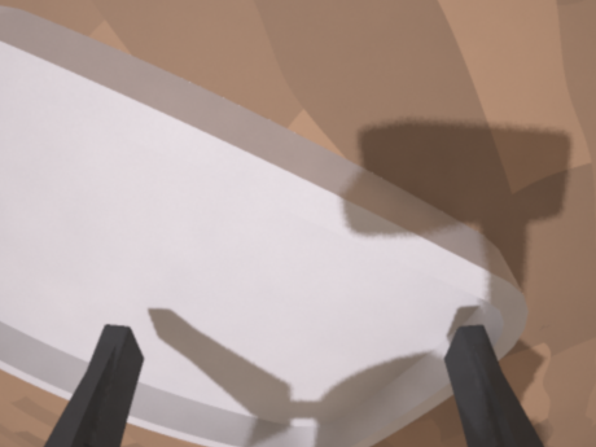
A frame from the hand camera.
How far does the tray at column 174, row 244 lie from the point of view of this shot? In inches, please. Number only.

4.0

How far away does the spot at pixel column 58, row 239 sit from the point where this was shot? In inches, please. Number only.

4.0

Tell me how far into the scene the spot at pixel column 347, row 377 sits, measured from the camera. In inches, please. Number only.

5.5

what is distance of the spot at pixel column 455, row 172 to the camera
In inches, please. Number only.

3.7

How much is the distance from the spot at pixel column 574, row 104 to the spot at pixel column 58, row 239? In inches, please. Number only.

5.6

Depth order question: does the spot at pixel column 574, row 104 come after the spot at pixel column 535, row 388 going away from the camera? (Y/N)

N

